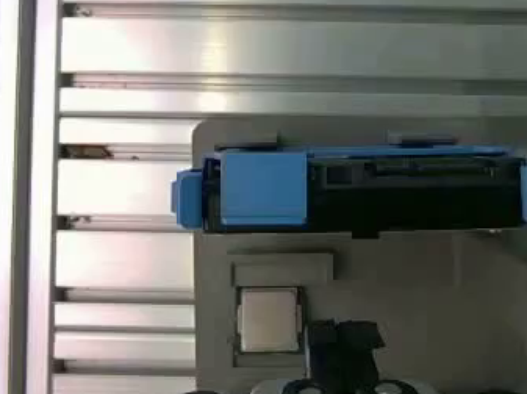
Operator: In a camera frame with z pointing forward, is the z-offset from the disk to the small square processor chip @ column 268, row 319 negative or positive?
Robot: Positive.
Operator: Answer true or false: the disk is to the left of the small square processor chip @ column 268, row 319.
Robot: False.
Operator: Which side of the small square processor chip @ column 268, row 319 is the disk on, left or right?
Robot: Right.
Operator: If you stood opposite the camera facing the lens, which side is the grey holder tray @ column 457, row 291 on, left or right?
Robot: Left.
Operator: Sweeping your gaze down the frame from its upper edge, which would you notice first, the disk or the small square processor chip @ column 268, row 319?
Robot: The disk.
